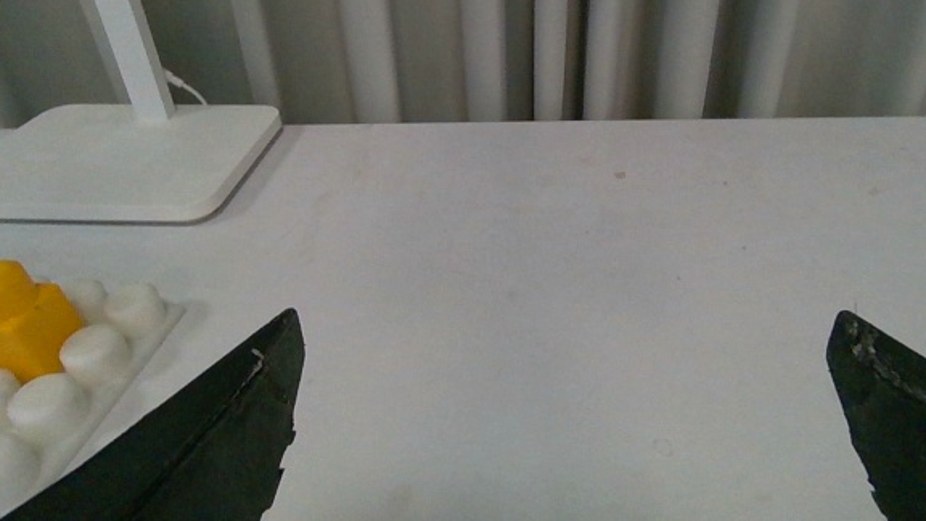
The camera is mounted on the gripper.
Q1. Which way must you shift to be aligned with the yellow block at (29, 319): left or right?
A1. Left

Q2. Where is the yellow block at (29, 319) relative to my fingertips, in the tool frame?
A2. Left by 0.229 m, down by 0.134 m and forward by 0.149 m

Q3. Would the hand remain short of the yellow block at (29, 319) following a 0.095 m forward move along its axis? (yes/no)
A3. Yes

